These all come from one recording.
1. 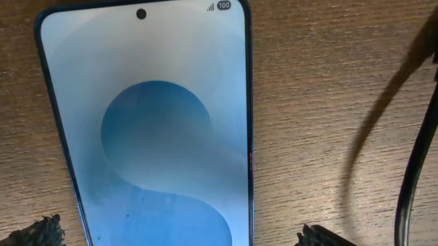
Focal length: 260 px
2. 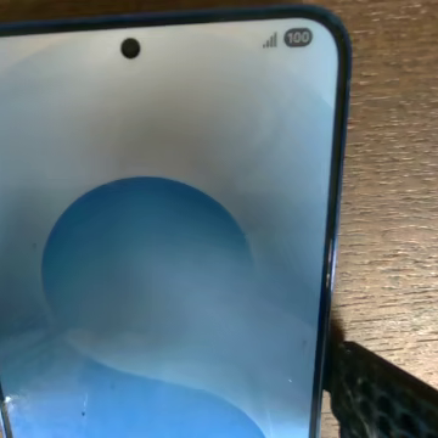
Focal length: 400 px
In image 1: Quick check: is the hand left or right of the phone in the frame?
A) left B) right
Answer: B)
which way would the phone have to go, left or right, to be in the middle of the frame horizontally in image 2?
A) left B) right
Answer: B)
